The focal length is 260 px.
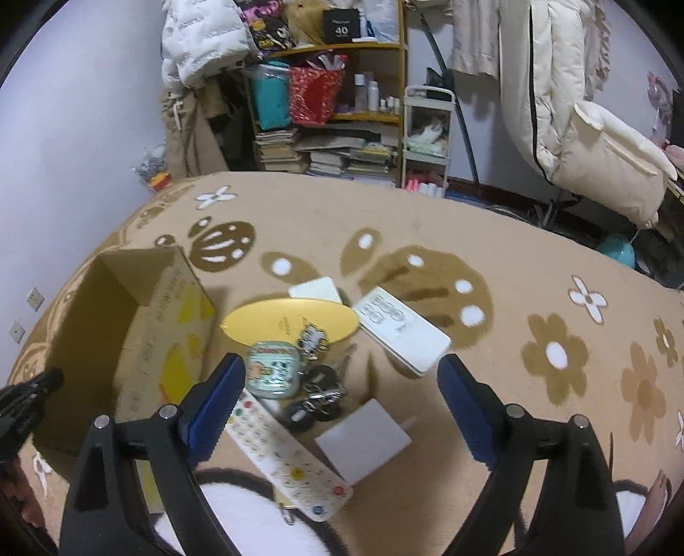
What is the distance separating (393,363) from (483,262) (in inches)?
7.78

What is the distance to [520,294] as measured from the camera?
0.940ft

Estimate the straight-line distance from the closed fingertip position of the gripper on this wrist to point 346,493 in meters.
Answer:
0.124

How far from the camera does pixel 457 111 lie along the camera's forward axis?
95.7 centimetres

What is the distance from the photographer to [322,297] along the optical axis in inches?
11.17

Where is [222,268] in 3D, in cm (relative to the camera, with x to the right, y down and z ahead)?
(-16.7, -2.2, 34.6)

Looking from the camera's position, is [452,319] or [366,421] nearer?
[366,421]

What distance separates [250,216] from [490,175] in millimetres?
1253

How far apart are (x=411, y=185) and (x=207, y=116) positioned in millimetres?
1021

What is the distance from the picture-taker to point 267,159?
3.722 feet

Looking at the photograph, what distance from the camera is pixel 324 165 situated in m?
1.133

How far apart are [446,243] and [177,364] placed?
369 mm

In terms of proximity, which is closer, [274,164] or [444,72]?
[444,72]

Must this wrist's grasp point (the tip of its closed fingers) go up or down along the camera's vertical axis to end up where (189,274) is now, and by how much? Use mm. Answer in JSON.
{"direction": "up", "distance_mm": 46}

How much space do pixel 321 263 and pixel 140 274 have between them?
0.769ft

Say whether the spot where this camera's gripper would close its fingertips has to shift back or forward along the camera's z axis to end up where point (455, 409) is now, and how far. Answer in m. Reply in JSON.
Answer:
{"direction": "back", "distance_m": 0.047}

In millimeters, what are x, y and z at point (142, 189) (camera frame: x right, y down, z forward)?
(-1066, -510, 1055)

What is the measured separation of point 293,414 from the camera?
223mm

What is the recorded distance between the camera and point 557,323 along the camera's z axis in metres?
0.251

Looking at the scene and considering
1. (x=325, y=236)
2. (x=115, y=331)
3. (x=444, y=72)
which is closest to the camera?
(x=115, y=331)

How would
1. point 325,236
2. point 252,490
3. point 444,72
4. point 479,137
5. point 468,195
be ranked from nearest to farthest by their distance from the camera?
point 252,490 → point 325,236 → point 444,72 → point 479,137 → point 468,195

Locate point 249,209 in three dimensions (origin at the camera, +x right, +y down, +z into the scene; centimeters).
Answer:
(-16.3, -13.5, 44.2)

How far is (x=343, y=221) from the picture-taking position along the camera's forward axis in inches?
15.83

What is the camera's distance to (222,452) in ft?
0.640

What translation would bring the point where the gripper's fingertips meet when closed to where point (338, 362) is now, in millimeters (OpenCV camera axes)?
(-3, 42, 128)

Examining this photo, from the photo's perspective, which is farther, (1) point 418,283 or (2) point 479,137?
(2) point 479,137

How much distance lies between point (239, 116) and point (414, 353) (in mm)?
1376
